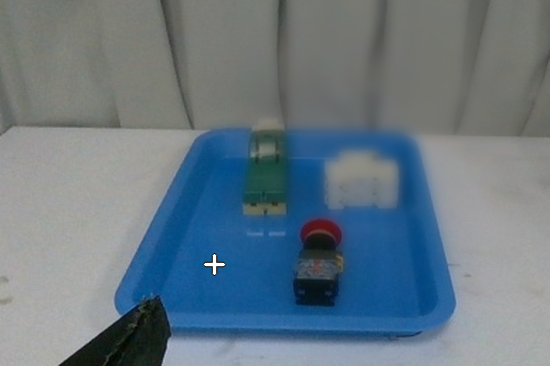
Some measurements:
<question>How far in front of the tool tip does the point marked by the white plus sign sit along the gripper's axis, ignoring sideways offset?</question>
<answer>Approx. 0.334m.</answer>
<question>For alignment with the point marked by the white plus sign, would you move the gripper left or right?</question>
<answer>Left.</answer>
